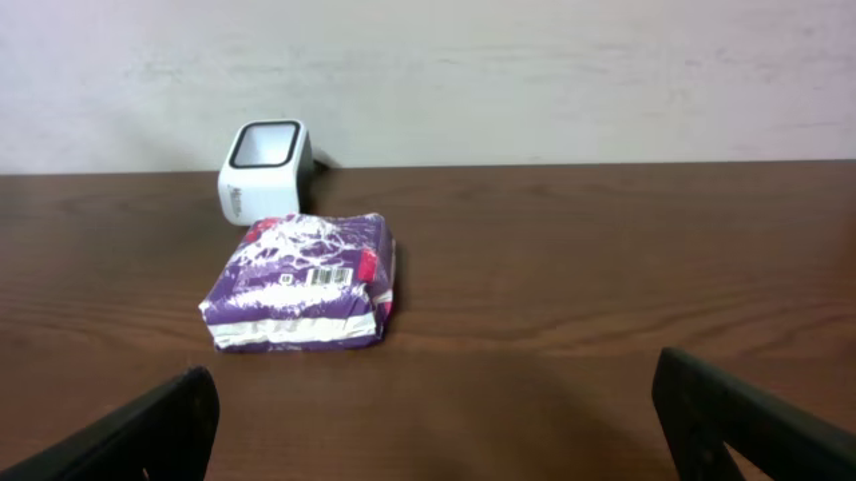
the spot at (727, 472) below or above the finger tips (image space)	Below
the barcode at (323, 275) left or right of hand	Left
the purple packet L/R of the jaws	Left
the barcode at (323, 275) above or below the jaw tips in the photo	Above
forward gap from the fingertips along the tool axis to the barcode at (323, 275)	20.0 cm
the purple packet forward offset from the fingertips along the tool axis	18.3 cm
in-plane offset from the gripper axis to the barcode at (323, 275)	7.4 cm left; 8.2 cm down
